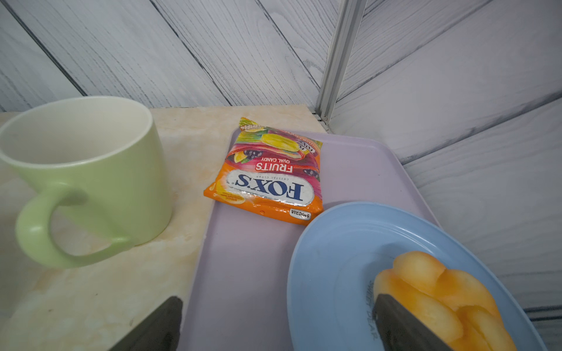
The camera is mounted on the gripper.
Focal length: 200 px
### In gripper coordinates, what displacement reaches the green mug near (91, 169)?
Left by 10.7 cm, up by 4.6 cm and forward by 4.1 cm.

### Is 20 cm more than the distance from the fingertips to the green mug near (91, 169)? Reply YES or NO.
YES.

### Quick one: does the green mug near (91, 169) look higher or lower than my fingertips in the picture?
Higher.

